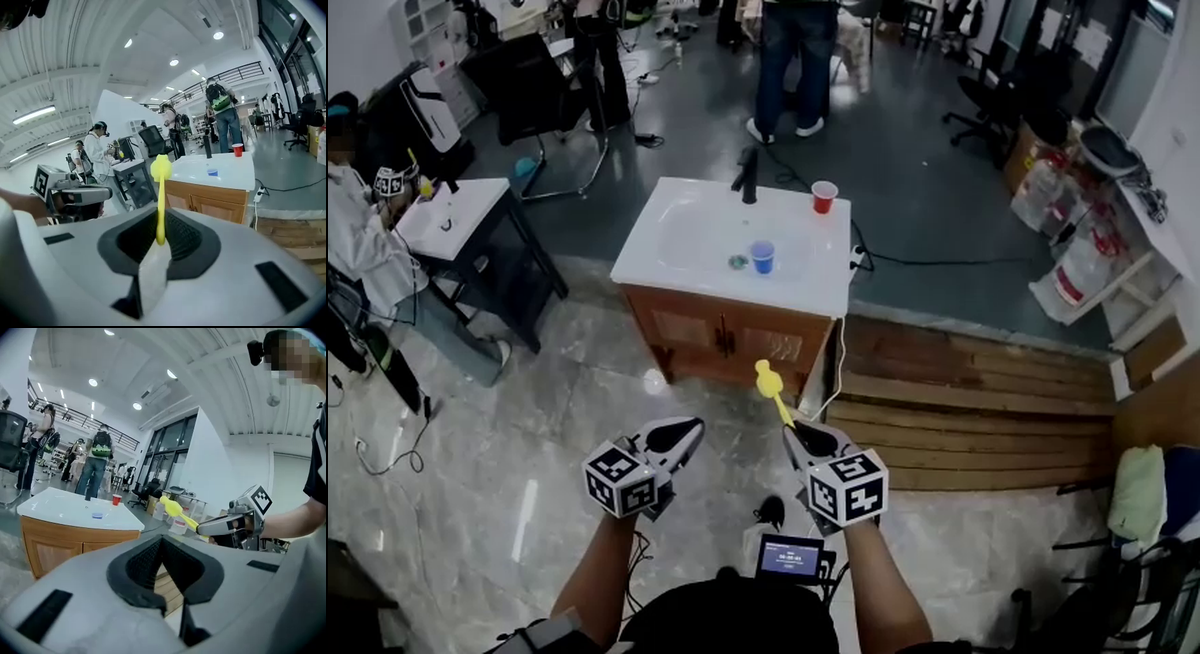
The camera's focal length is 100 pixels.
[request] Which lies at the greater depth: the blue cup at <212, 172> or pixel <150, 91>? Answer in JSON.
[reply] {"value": "pixel <150, 91>"}
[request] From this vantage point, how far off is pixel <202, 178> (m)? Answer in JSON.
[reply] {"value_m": 0.48}
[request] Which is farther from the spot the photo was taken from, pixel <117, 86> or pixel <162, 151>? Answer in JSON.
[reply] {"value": "pixel <117, 86>"}
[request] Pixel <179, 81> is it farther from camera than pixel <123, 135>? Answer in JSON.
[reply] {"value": true}
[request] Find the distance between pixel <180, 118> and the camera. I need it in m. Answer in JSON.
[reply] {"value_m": 2.01}
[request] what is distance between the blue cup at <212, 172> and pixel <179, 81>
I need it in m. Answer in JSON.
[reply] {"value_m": 6.60}
